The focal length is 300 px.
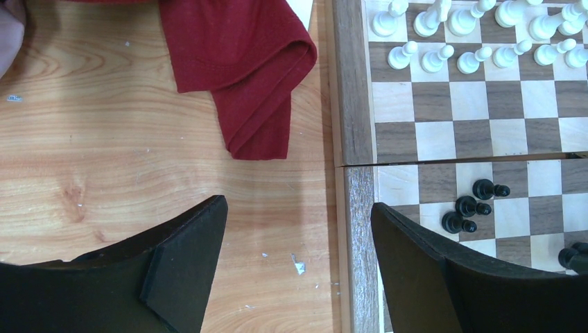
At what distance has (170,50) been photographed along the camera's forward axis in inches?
7.82

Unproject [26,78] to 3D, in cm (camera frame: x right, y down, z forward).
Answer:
(-18.9, -6.3, 20.5)

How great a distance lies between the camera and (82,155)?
0.21 metres

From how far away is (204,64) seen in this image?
0.20m

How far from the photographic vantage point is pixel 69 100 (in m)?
0.21

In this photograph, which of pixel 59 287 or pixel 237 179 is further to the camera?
pixel 237 179

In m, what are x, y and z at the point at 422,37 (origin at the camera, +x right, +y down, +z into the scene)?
(0.091, -0.097, 0.220)

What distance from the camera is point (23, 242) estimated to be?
7.95 inches

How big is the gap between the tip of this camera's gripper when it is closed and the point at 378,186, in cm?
8.3

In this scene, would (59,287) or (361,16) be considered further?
(361,16)

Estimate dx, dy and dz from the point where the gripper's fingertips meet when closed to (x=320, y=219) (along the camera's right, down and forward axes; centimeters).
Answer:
(1.7, 2.0, 8.3)

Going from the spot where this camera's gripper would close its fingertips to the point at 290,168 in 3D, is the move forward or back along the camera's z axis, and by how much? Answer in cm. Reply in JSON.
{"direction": "forward", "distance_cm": 8.1}

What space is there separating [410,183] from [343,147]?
0.06 metres

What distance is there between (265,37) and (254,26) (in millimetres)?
20

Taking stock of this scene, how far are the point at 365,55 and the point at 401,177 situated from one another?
0.09 m

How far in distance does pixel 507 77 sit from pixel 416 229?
197mm

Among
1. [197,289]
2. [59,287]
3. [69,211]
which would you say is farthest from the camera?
[69,211]

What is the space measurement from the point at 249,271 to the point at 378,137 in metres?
0.14

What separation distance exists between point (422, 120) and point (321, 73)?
0.09 meters

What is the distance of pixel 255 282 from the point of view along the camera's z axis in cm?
22.4

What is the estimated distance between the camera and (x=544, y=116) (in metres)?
0.23

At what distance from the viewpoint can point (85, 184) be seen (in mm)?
209

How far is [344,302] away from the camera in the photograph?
221 millimetres

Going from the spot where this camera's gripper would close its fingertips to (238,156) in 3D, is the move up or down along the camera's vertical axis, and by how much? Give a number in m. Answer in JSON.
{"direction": "up", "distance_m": 0.028}

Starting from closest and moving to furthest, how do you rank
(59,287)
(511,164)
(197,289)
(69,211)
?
(59,287)
(197,289)
(69,211)
(511,164)

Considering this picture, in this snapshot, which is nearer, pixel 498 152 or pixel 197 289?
pixel 197 289

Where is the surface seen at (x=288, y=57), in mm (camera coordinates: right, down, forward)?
(-7, -70, 187)
